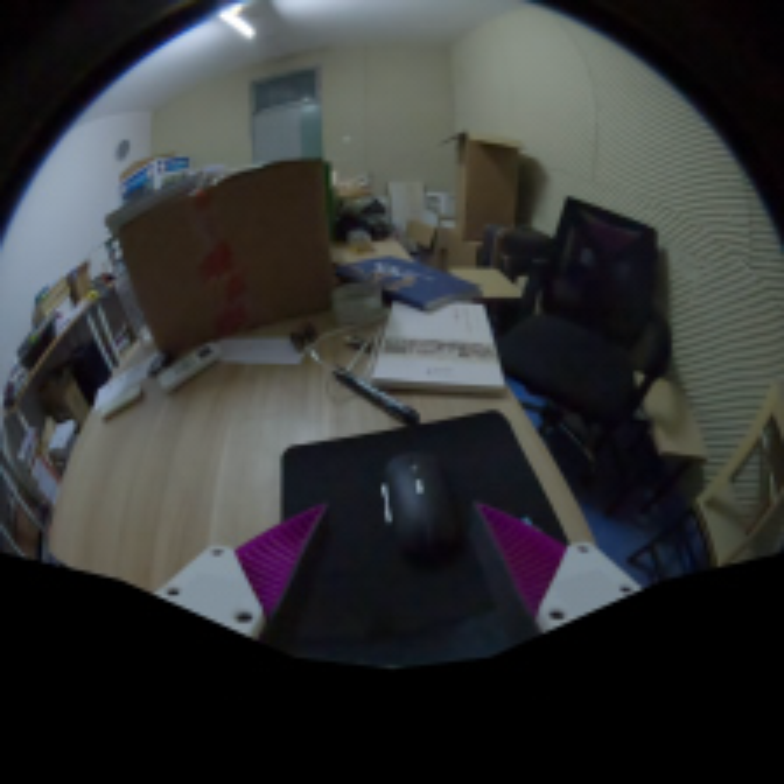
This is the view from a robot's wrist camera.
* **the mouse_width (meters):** 0.052
